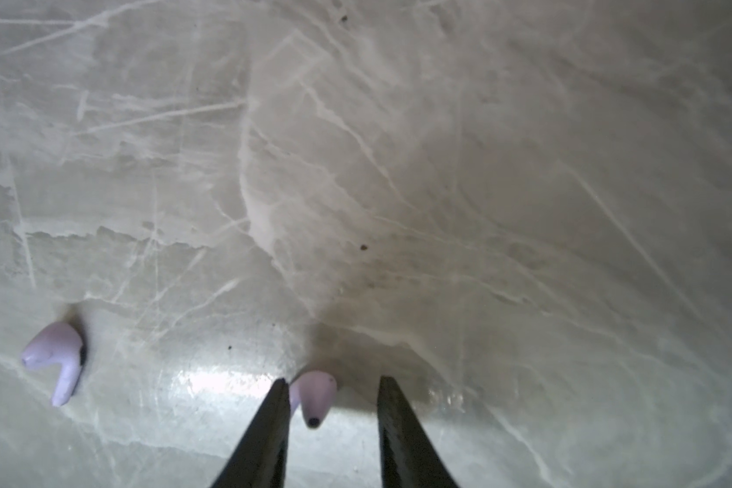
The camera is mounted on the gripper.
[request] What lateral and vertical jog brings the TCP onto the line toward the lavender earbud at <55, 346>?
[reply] Adjust 102 mm to the left and 3 mm up.
